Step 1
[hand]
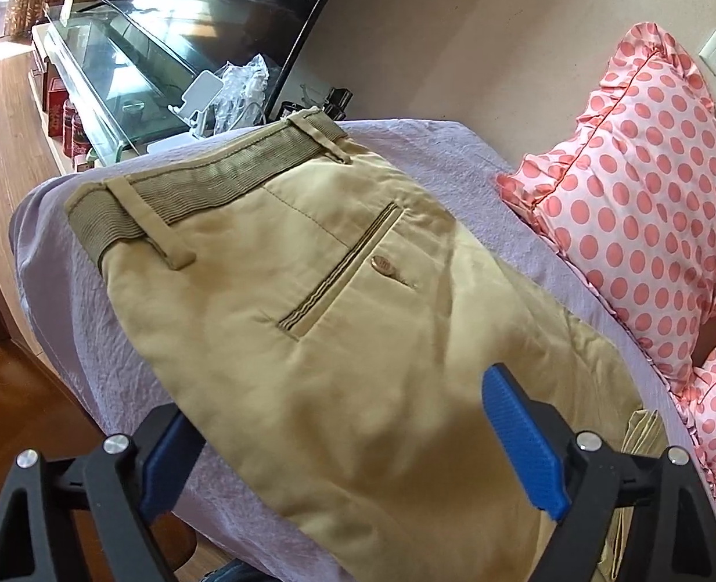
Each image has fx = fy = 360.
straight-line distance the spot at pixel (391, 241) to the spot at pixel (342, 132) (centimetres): 10.8
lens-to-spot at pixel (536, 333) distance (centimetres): 18.7
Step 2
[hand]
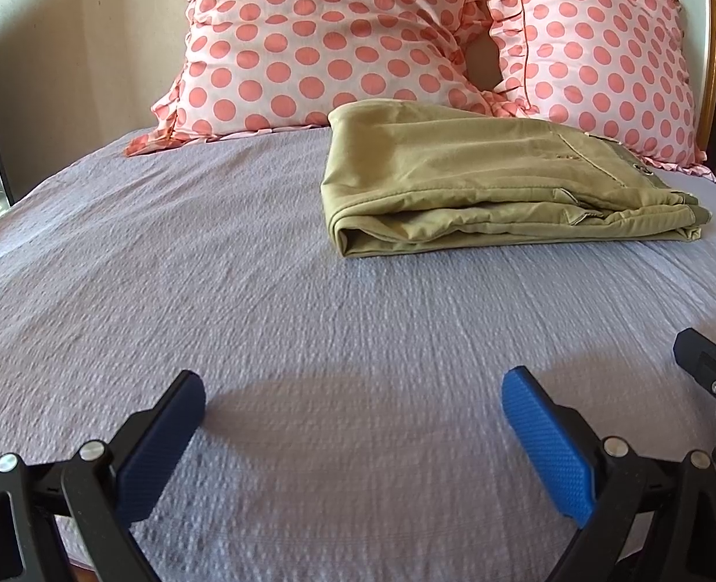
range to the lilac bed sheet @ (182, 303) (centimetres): 15.3
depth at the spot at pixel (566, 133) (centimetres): 32.5
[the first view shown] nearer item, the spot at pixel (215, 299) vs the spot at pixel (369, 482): spot at pixel (369, 482)
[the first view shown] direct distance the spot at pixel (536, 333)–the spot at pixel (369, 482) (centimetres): 14.1
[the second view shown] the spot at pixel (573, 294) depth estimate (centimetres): 15.8
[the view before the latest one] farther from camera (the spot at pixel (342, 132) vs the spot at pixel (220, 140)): spot at pixel (342, 132)
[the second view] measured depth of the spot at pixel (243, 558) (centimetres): 7.3
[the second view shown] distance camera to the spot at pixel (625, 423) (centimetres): 9.9
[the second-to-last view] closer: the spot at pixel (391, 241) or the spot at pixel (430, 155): spot at pixel (391, 241)
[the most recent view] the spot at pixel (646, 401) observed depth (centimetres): 10.4
